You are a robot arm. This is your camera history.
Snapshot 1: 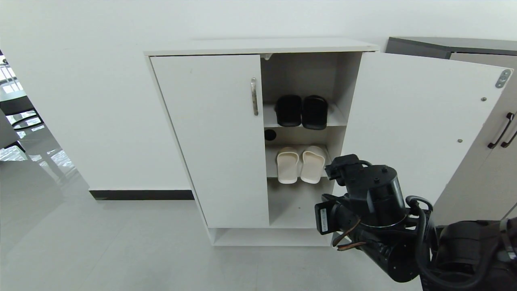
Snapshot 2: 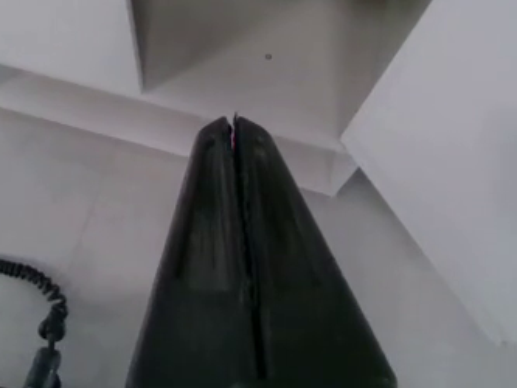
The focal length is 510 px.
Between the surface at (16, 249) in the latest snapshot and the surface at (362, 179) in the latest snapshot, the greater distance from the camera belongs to the surface at (362, 179) in the latest snapshot.
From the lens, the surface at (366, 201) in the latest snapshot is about 84.4 cm away.
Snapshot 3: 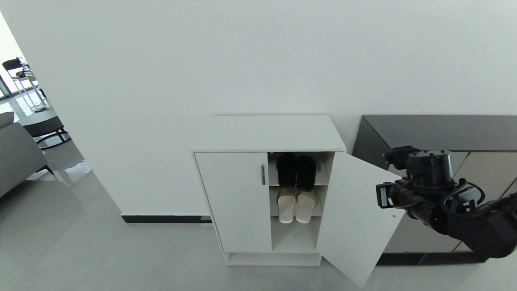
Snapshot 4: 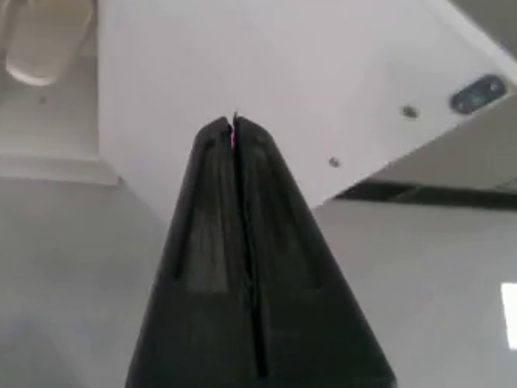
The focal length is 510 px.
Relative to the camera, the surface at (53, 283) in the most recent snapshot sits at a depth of 99.5 cm.
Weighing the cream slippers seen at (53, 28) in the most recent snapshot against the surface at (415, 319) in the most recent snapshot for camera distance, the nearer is the cream slippers seen at (53, 28) in the most recent snapshot.
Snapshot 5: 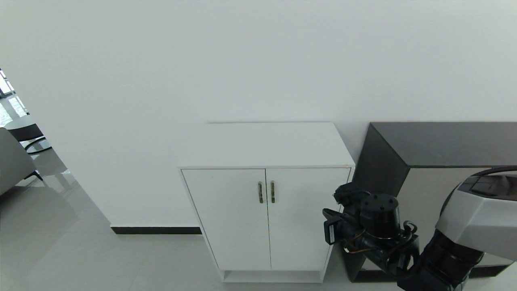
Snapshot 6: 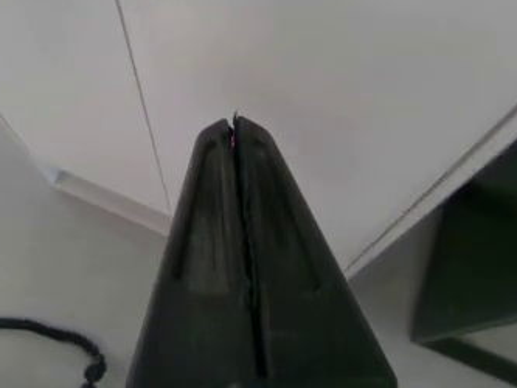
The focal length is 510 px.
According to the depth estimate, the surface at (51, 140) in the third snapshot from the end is 90.9 cm from the camera.
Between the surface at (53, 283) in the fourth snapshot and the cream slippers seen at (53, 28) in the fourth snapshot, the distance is 53.6 cm.
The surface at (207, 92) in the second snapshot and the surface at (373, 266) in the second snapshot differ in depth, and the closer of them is the surface at (207, 92) in the second snapshot.
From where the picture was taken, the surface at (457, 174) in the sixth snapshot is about 46.7 cm away.
